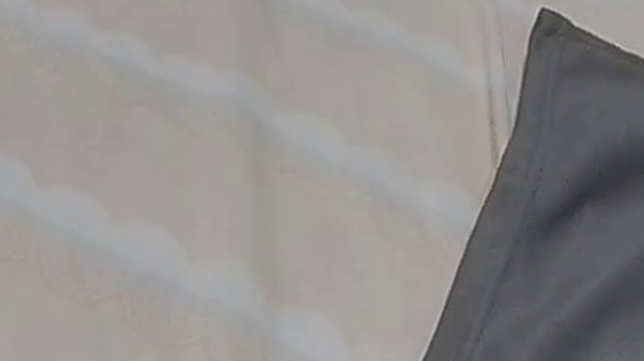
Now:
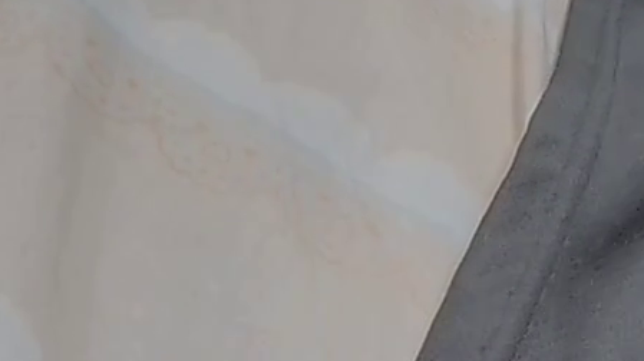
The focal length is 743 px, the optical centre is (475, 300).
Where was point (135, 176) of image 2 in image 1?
[289, 201]
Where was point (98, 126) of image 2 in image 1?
[263, 175]
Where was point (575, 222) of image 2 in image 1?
[531, 213]
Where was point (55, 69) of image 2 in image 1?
[232, 144]
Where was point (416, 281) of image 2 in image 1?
[446, 250]
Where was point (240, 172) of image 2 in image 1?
[344, 197]
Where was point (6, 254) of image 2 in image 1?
[230, 243]
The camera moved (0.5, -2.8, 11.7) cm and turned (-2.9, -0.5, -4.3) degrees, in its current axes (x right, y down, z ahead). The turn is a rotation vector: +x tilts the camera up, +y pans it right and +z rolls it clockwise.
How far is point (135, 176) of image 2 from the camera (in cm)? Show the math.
In image 1: (289, 201)
Lens distortion: too large to triangulate
Depth ~ 13.0 cm
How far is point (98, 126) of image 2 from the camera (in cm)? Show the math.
In image 1: (263, 175)
Lens distortion: too large to triangulate
Depth ~ 13.1 cm
